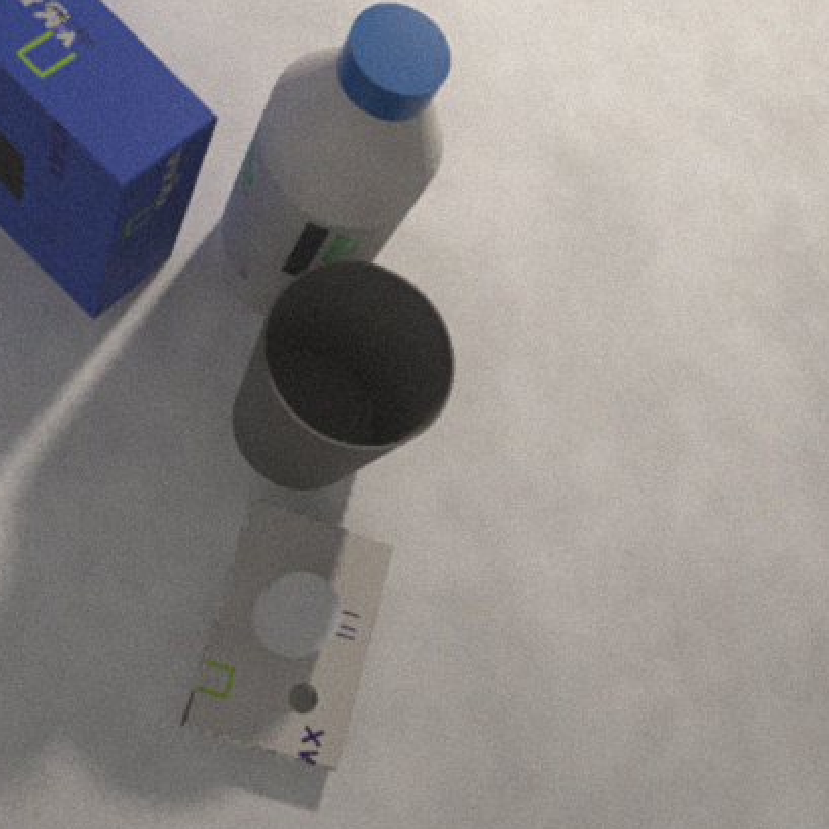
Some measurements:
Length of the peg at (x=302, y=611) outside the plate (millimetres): 15
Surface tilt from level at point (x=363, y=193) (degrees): 59
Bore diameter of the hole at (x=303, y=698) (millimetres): 10
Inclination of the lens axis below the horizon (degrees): 63
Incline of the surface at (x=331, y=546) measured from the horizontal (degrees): 0
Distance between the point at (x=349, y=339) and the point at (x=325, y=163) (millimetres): 82
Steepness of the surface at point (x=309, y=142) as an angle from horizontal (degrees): 59
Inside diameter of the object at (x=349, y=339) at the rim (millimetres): 60
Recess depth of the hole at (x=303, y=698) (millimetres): 8
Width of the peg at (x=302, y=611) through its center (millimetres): 26
